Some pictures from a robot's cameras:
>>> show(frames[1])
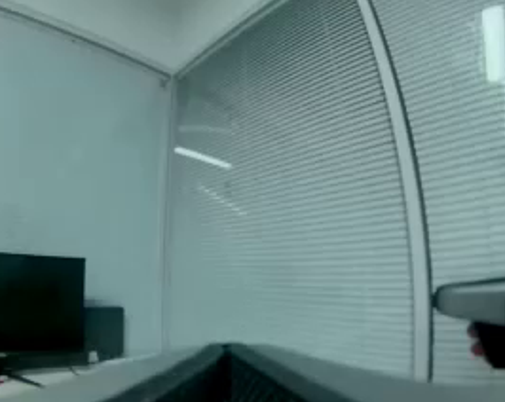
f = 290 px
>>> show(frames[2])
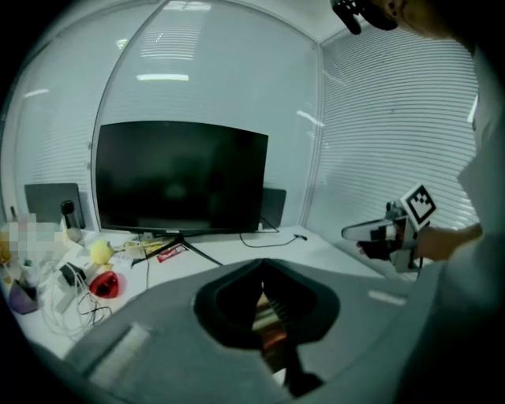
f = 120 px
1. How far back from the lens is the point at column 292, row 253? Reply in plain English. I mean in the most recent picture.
18.9 in.
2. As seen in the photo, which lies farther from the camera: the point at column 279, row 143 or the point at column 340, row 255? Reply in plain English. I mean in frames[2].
the point at column 279, row 143
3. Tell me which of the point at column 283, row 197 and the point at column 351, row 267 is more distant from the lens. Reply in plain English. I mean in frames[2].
the point at column 283, row 197
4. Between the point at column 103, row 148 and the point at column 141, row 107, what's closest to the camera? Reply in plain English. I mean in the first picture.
The point at column 103, row 148 is closer.
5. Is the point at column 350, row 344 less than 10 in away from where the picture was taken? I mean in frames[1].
no
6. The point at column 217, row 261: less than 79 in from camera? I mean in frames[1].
yes
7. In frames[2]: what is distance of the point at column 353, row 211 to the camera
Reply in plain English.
19.7 in or so.
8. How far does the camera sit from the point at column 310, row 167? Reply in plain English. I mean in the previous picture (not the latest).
Estimated at 36.6 in.
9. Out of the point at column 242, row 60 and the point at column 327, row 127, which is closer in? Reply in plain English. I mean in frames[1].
It looks like the point at column 327, row 127 is nearer.
